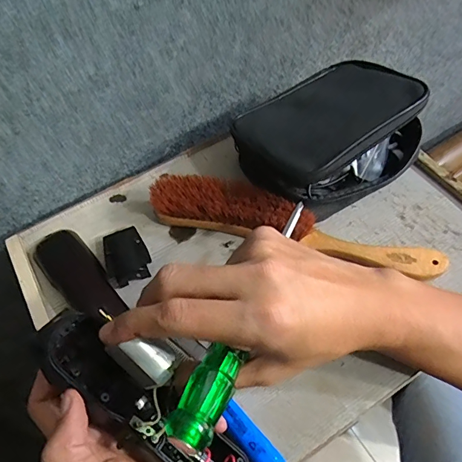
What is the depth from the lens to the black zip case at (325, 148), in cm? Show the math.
Edge pixels: (252, 182), (427, 85)
True size across the view ≈ 19.5 cm
Apparent size = sqrt((427 - 252)^2 + (182 - 85)^2) = 200 px
Focal length ≈ 410 px
Distance = focal length * true size / apparent size = 410 * 19.5 / 200 = 40.0 cm
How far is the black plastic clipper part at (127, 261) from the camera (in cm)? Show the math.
Edge pixels: (118, 230), (136, 280)
True size across the view ≈ 4.9 cm
Apparent size = sqrt((136 - 118)^2 + (280 - 230)^2) = 53 px
Distance = focal length * true size / apparent size = 410 * 4.9 / 53 = 37.9 cm
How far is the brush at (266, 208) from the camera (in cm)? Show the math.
Edge pixels: (149, 191), (445, 256)
True size across the view ≈ 27.1 cm
Apparent size = sqrt((445 - 149)^2 + (256 - 191)^2) = 303 px
Distance = focal length * true size / apparent size = 410 * 27.1 / 303 = 36.7 cm
